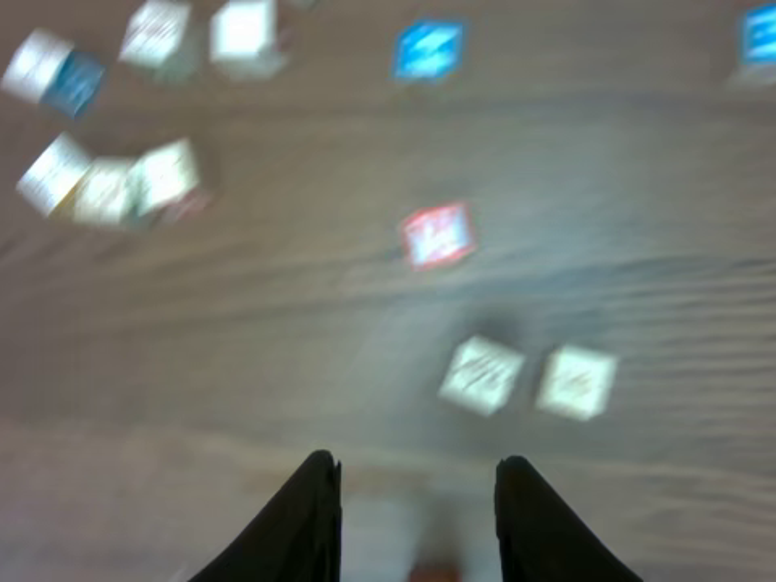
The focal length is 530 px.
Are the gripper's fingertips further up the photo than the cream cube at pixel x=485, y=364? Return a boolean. False.
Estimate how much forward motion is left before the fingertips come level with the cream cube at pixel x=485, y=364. It's 16.4 cm.
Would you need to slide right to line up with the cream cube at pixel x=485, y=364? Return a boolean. true
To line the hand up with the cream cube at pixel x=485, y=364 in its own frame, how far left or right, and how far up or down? The gripper should go 2.7 cm right and 8.0 cm down.
